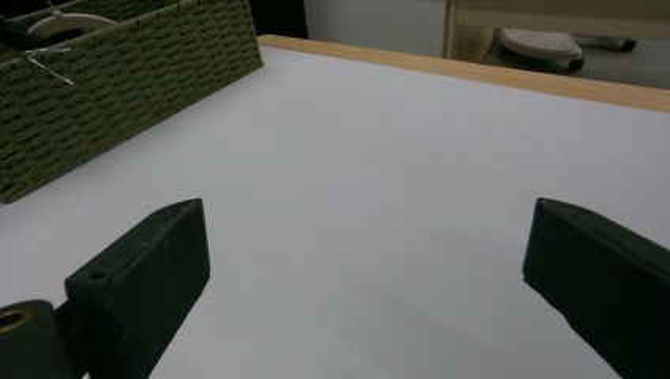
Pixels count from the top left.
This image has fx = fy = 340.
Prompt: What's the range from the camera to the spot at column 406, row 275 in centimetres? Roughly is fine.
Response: about 23 cm

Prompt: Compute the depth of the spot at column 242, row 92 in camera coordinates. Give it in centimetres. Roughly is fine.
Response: about 48 cm

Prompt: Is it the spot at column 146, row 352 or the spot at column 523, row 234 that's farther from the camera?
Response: the spot at column 523, row 234

